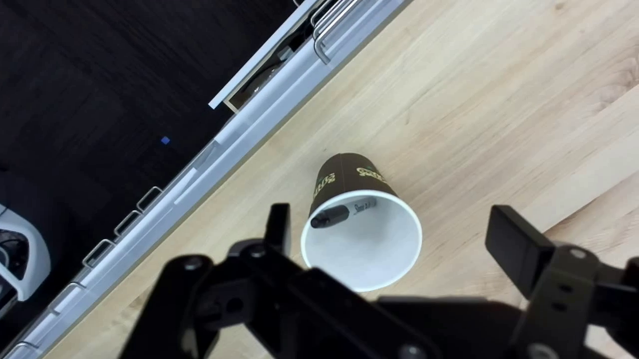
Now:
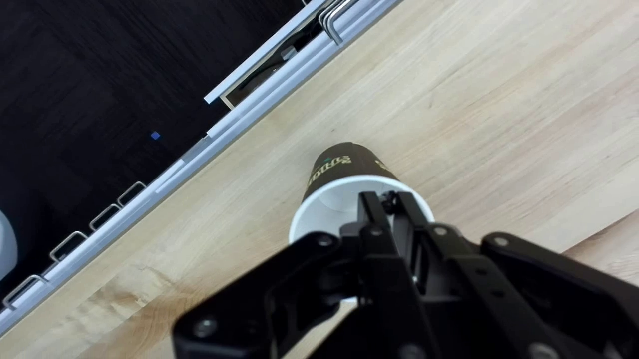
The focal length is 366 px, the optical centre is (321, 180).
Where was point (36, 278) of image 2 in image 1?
[73, 285]
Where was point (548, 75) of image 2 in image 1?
[509, 87]
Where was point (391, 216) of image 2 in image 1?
moved
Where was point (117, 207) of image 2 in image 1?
[137, 213]
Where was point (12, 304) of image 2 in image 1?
[54, 309]
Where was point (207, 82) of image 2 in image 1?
[210, 85]
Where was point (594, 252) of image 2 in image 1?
[566, 233]
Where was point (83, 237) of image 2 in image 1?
[110, 244]
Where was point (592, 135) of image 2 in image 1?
[554, 135]
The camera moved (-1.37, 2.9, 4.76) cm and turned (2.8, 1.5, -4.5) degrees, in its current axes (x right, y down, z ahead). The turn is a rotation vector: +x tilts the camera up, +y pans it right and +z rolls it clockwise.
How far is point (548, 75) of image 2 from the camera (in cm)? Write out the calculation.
Match in image 1: (509, 87)
Lens distortion: small
Corrected for the turn = (509, 87) rotated by (-2.8, -1.5, 4.5) degrees = (501, 121)
Disparity in x = 501 - 548 = -47 px
Pixels from centre = 501 - 321 = 180 px
Depth = (focal length * move right - pixels from centre * move ahead) / disparity = (366 * (-1.37) - 180 * 4.76) / (-47) = (-501.42 - 856.8) / (-47) = -1358.22 / (-47) = 28.9 cm
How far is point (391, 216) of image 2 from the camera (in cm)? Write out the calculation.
Match in image 1: it moved, so can't triangulate
Estimated depth: about 17.2 cm
